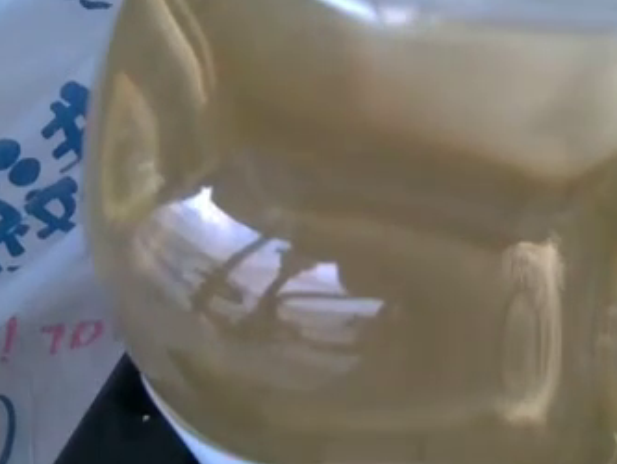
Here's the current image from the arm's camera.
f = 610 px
What depth would a depth sensor at the camera report for the spot at pixel column 52, row 45? 6.7 inches.
Quick sanity check: the spot at pixel column 45, row 357 more than 4 inches out from the camera? Yes.
Report the depth value at the spot at pixel column 34, row 372. 6.7 inches.
Let me know the depth of the spot at pixel column 76, row 277. 6.9 inches.
